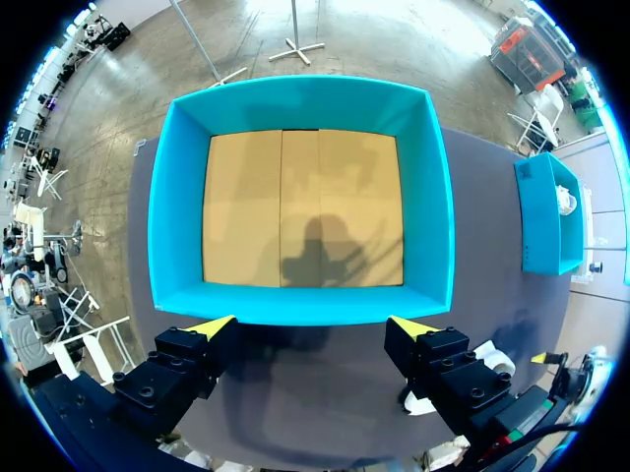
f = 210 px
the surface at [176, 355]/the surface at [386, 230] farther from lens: the surface at [386, 230]
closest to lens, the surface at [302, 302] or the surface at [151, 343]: the surface at [302, 302]
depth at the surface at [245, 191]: 338mm
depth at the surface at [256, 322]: 206mm
